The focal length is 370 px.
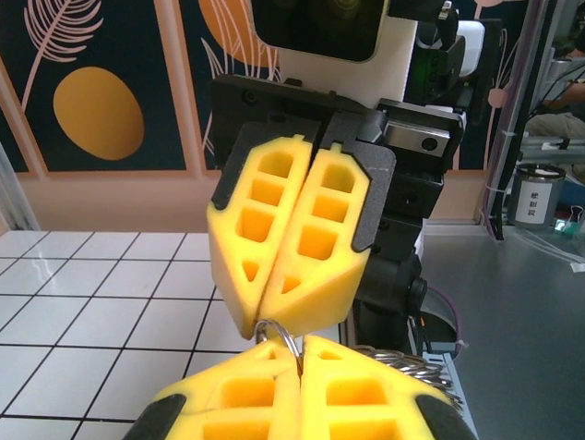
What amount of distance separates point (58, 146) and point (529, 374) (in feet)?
2.947

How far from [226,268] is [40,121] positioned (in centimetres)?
81.3

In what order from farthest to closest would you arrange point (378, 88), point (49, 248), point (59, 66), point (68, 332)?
point (49, 248), point (59, 66), point (68, 332), point (378, 88)

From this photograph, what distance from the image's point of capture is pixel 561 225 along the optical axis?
69.6cm

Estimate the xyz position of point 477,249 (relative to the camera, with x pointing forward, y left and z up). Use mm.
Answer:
(666, -339, -53)

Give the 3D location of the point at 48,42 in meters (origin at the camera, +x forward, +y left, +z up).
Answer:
(0.645, 0.435, 0.315)

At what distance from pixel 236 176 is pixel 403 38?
73 millimetres

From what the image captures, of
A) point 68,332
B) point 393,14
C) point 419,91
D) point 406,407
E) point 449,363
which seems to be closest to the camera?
point 406,407

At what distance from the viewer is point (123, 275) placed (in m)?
0.637

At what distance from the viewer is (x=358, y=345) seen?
0.463 m

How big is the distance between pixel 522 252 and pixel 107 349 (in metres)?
0.698

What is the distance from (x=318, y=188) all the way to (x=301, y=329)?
4.4 centimetres

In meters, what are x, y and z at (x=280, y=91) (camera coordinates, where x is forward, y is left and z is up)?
(0.140, 0.005, 0.049)

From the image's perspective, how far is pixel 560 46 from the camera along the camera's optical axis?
0.572 m

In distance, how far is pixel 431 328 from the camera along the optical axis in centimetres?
51.0

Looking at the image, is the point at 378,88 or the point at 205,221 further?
the point at 205,221

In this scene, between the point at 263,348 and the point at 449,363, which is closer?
the point at 263,348

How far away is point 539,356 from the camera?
1.525 feet

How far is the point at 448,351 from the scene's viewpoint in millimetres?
476

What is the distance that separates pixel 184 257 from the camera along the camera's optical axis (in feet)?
2.215

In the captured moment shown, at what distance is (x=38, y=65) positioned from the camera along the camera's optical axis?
0.666 m

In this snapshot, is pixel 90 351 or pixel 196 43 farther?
pixel 196 43

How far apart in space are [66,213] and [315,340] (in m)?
0.898
